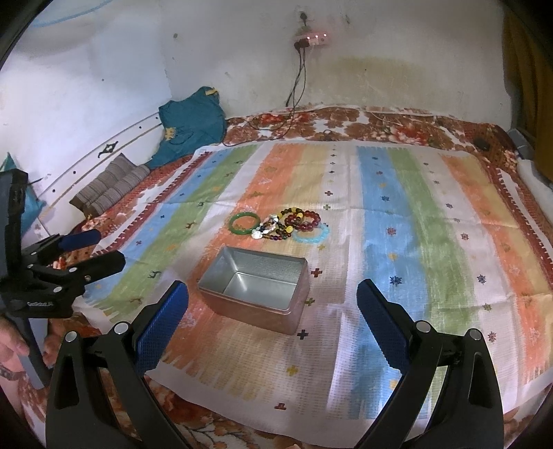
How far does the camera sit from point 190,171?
Depth: 78.4 cm.

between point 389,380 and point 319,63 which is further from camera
point 319,63

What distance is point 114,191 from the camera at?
I'd estimate 71.9 cm.

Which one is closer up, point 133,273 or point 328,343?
Going with point 328,343.

